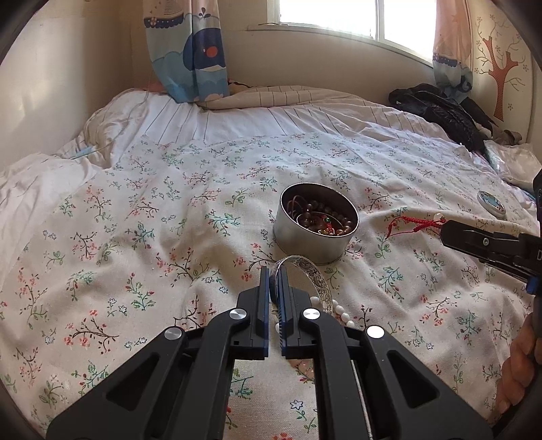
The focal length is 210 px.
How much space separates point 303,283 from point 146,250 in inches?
7.78

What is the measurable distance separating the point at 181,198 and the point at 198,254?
146mm

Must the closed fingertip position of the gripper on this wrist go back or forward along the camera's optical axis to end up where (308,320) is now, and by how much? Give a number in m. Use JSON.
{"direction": "back", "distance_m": 0.056}

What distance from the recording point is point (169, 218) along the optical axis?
29.6 cm

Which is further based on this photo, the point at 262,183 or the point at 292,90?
the point at 292,90

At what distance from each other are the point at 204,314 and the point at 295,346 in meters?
0.131

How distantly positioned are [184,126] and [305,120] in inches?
16.12

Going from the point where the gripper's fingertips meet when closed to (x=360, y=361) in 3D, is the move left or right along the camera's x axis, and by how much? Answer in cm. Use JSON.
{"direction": "right", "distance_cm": 3.5}

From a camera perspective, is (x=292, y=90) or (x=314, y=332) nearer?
(x=314, y=332)

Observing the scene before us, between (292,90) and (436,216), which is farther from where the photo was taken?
(292,90)

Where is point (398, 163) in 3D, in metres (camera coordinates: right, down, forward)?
(0.294, -0.130, 0.395)

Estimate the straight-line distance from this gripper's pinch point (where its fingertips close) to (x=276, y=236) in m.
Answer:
0.124

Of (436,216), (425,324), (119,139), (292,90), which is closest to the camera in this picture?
(425,324)

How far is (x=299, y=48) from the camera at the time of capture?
78.9 centimetres

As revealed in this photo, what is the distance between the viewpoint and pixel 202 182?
1.192ft

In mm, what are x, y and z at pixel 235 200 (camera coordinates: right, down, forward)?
(-48, -29, 292)

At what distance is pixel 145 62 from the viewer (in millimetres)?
739

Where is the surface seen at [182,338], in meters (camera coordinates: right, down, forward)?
(-0.032, 0.044, 0.064)

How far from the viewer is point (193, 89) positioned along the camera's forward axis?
2.410ft

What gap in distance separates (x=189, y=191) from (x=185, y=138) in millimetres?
293

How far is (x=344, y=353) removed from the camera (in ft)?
0.184

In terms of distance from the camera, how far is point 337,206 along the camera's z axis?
0.272 m

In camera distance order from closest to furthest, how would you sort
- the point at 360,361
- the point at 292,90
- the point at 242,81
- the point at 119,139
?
1. the point at 360,361
2. the point at 119,139
3. the point at 292,90
4. the point at 242,81

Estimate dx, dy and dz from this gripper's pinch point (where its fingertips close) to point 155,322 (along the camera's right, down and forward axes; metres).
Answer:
(-0.111, 0.066, 0.036)

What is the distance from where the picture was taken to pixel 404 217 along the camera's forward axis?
10.21 inches

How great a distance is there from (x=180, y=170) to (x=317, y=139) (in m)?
0.357

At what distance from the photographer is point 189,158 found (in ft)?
1.363
